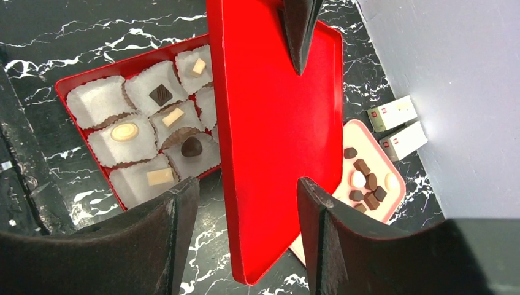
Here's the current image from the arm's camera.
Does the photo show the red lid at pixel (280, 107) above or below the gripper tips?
above
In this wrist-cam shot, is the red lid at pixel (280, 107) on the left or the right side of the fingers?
right
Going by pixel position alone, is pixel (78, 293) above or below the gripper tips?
below
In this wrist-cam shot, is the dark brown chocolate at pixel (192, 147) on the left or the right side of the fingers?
left
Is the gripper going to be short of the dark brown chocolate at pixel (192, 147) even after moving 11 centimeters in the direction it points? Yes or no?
yes
